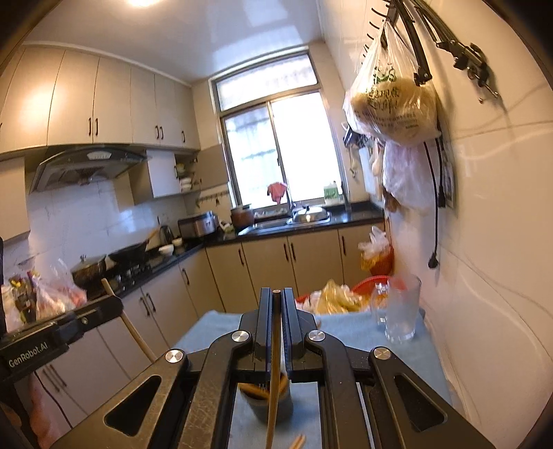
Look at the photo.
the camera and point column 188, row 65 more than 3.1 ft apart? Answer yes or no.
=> yes
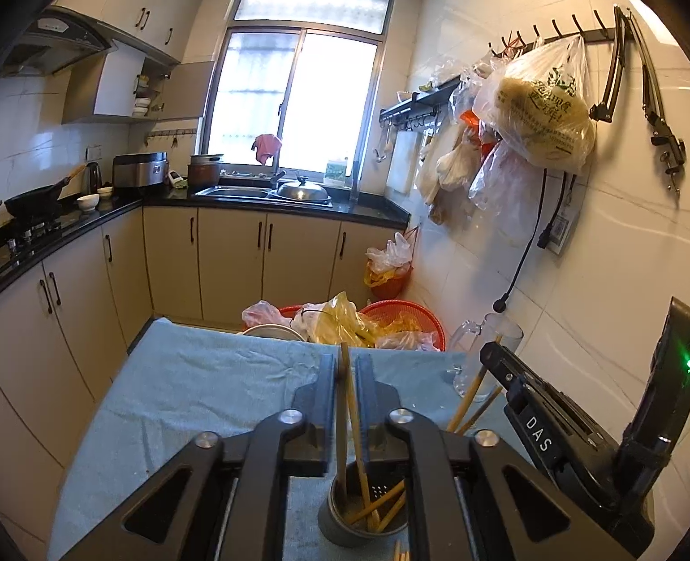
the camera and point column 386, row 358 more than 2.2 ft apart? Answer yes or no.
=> no
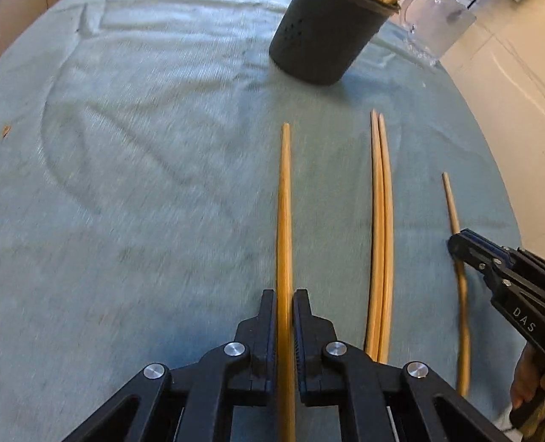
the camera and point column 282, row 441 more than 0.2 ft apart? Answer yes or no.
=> yes
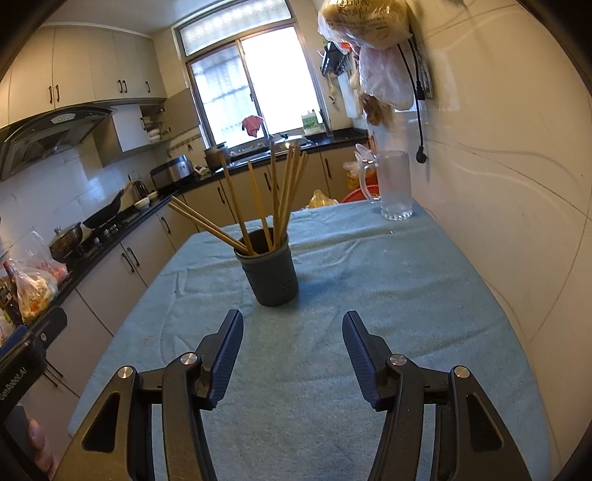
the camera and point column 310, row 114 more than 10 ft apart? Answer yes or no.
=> no
